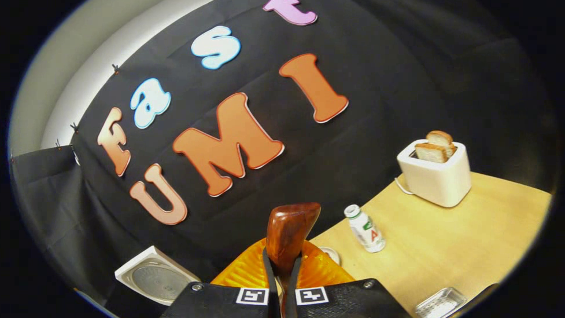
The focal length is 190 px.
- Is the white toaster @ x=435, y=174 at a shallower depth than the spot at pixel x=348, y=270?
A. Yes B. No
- A.
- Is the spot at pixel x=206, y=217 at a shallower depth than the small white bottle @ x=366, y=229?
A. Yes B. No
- B.
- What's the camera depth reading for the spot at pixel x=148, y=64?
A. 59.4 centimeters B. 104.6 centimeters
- A.
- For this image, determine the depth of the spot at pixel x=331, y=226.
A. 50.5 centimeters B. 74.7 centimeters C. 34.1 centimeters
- B.
